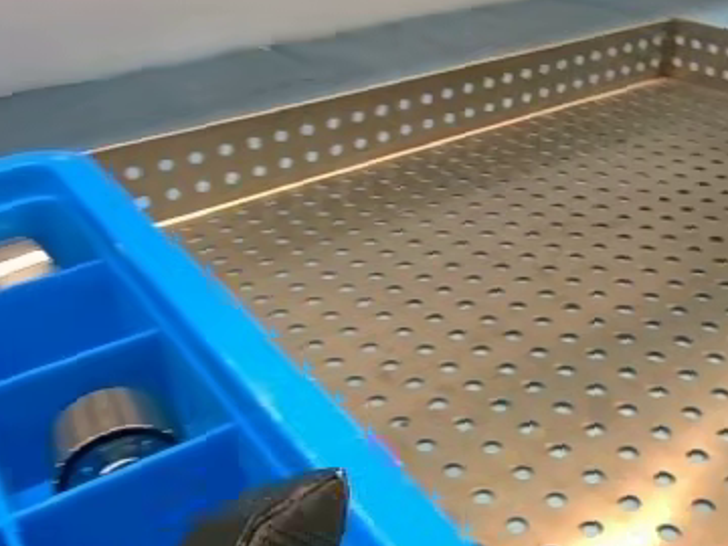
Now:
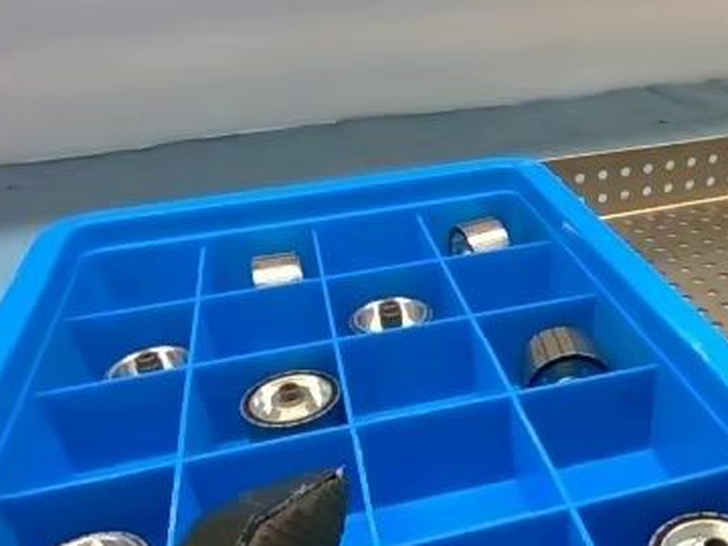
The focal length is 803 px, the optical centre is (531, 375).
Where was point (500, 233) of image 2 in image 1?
[36, 257]
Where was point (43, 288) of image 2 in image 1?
out of view
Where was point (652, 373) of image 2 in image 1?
[229, 435]
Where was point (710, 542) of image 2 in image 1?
out of view
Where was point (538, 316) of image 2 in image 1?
[75, 375]
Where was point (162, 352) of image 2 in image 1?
out of view
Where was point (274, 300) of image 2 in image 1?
out of view
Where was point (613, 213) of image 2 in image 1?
[227, 201]
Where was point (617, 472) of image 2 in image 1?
out of view
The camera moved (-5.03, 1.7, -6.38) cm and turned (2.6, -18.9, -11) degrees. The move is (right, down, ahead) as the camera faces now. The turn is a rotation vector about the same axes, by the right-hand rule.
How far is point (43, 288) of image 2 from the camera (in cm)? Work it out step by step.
In image 1: out of view, so can't triangulate
Depth by eye: about 30.1 cm
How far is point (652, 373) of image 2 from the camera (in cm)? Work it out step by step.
In image 1: (229, 435)
Lens distortion: small
Corrected for the turn = (229, 435) rotated by (-2.6, 18.9, 11) degrees = (496, 436)
Parallax in x = 496 - 652 = -156 px
Pixels from centre = 496 - 531 = -35 px
Depth = (focal length * move right - pixels from centre * move ahead) / parallax = (803 * (-5.03) - (-35) * (-6.38)) / (-156) = (-4039.09 - 223.3) / (-156) = -4262.39 / (-156) = 27.3 cm
